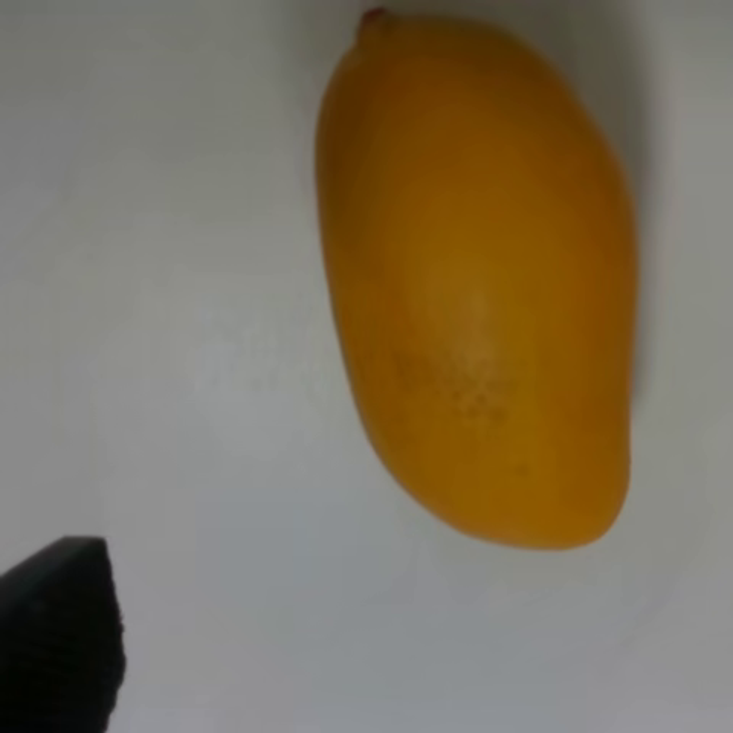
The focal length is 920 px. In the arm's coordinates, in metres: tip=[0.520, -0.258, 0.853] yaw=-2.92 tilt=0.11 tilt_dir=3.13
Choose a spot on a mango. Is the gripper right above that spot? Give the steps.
Mango: at (477, 275)
Going straight down, the gripper lands at: (475, 403)
Offset right in the image ~ 0.001 m
Offset up in the image ~ 0.025 m
Image right, in the arm's axes = (cos(yaw), sin(yaw)) = (cos(-2.92), sin(-2.92)) = (-0.976, -0.220)
Image up, in the arm's axes = (-sin(yaw), cos(yaw)) = (0.220, -0.976)
Move = offset right * image right + offset up * image up = 0.001 * (-0.976, -0.220) + 0.025 * (0.220, -0.976) = (0.005, -0.025) m
Target = tip + move = (0.520, -0.258) + (0.005, -0.025) = (0.525, -0.283) m
Length of the move = sqrt(0.005**2 + (-0.025)**2) = 0.025 m
Lined up (within 0.02 m)? 0.025 >= 0.02, so no
